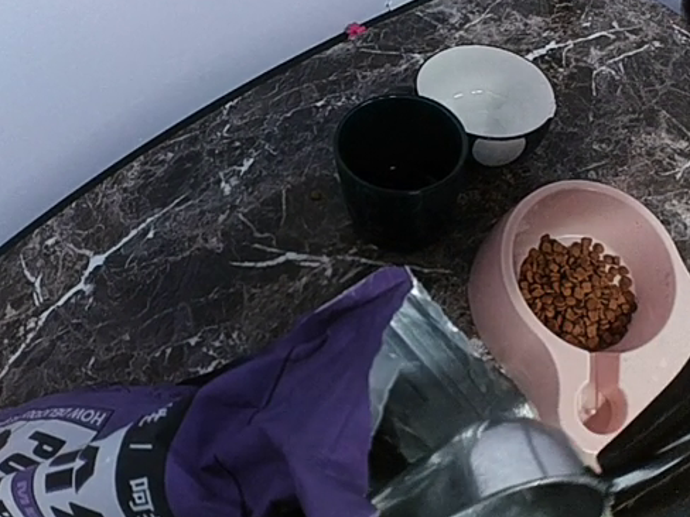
distance camera the spot at (570,271)
Round it.
=> 32 centimeters
What's the camera's distance to the spot at (225,252)? Round it.
=> 38 centimeters
If you stretched a string from the spot at (528,315) straight to the spot at (570,271), how long would it be? Round it.
=> 7 centimeters
If I'm looking through this camera, how far away is the spot at (284,286)? Round it.
=> 36 centimeters
In the actual world, the spot at (208,165) is how far from the spot at (446,485)? Round it.
=> 38 centimeters
what is distance of the spot at (446,485) to the camera
Round it.
=> 12 centimeters
Is it the spot at (528,315) or the spot at (208,165) that's closer to the camera?
=> the spot at (528,315)
What's the distance from my viewpoint to the spot at (635,21)? Round it.
=> 48 centimeters
